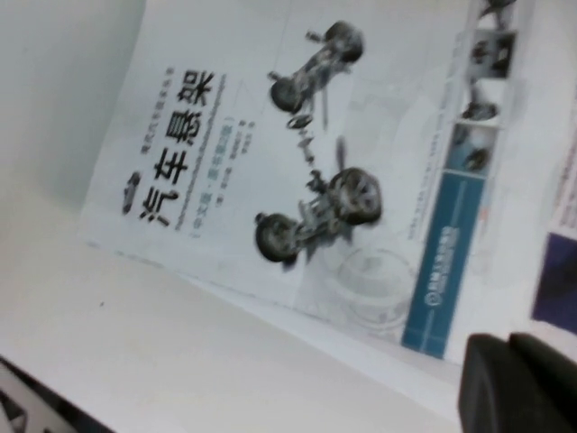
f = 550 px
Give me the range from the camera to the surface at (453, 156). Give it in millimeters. 283mm
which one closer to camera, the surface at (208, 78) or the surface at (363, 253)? The surface at (363, 253)
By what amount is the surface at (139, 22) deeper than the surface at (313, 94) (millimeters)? 125mm
